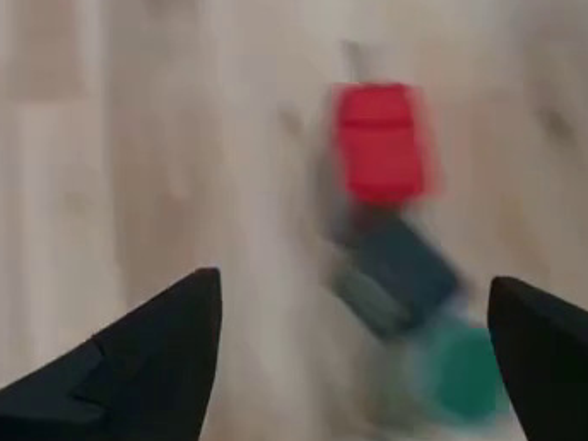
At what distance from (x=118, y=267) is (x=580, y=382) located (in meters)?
0.289

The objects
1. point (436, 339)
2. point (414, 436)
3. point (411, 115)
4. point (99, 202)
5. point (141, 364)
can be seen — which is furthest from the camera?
point (99, 202)

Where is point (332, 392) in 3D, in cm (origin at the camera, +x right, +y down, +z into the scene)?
(2.2, 9.7, 31.6)

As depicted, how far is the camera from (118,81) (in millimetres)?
368

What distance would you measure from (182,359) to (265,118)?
0.988ft

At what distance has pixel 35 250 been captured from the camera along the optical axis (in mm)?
327

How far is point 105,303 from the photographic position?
0.321 meters

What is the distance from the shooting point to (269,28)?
39.4cm

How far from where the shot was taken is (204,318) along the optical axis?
9.1 centimetres

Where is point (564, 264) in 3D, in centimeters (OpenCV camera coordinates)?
(17.7, 2.8, 35.6)

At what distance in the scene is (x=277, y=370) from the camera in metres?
0.317

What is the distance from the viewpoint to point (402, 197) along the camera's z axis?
10.76 inches

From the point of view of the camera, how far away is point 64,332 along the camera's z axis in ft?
1.028

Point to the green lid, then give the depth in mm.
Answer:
(460, 375), 219 mm

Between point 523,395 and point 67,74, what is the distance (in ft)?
1.167

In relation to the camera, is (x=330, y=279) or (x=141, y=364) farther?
(x=330, y=279)

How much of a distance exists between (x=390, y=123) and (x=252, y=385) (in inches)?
6.41

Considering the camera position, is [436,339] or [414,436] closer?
[436,339]
